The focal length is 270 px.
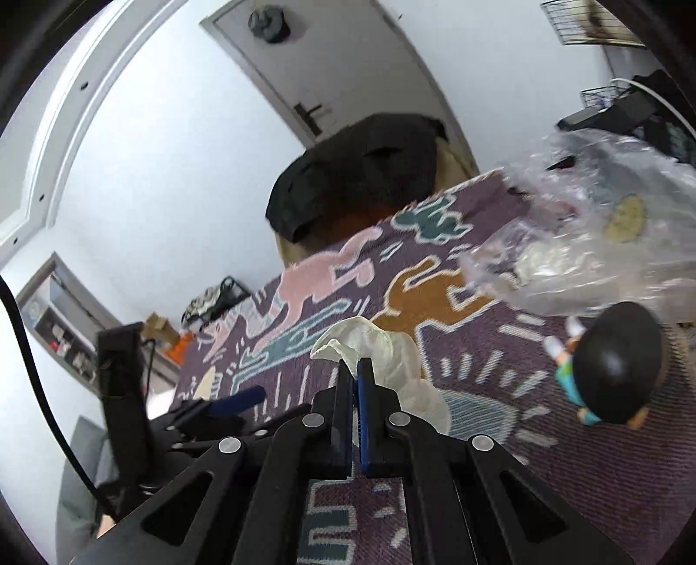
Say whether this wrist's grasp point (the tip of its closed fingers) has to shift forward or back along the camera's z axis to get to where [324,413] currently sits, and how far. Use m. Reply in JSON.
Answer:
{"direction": "back", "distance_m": 0.041}

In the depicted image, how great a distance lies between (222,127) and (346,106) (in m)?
0.759

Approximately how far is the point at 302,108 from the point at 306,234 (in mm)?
1108

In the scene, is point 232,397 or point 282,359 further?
point 282,359

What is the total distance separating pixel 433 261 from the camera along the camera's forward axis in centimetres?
31.9

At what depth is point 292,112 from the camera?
123.2 centimetres

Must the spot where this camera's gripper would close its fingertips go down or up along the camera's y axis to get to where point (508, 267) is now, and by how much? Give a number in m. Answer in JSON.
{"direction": "up", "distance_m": 0.064}

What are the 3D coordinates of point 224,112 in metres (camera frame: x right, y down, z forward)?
(-0.767, -1.120, 1.184)

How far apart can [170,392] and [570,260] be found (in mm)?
3393

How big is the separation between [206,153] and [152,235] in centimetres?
83.3

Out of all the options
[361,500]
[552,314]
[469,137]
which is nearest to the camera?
[552,314]

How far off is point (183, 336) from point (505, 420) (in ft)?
8.989

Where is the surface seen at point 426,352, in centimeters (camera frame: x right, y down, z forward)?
(6.9, 4.9, 24.0)

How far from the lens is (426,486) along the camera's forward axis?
5.1 centimetres

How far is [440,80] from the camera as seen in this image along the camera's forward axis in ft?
3.497

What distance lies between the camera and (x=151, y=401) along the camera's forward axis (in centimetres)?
263.3

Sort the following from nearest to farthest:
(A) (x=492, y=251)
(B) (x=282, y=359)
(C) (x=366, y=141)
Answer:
(A) (x=492, y=251) < (B) (x=282, y=359) < (C) (x=366, y=141)

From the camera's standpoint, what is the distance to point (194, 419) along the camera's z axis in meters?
0.175

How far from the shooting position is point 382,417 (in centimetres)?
8.5

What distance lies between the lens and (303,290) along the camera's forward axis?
449 millimetres

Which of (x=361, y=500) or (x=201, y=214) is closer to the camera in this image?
(x=361, y=500)

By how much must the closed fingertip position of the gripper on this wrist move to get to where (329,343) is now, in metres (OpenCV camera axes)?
(-0.014, -0.012, 0.014)

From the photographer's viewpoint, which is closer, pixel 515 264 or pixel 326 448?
pixel 326 448

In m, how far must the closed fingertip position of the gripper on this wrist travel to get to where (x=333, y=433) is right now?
0.052

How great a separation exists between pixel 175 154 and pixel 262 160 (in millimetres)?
649

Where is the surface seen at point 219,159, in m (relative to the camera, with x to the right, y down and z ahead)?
(-0.837, -0.881, 1.376)

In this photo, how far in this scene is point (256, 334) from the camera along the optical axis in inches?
17.90
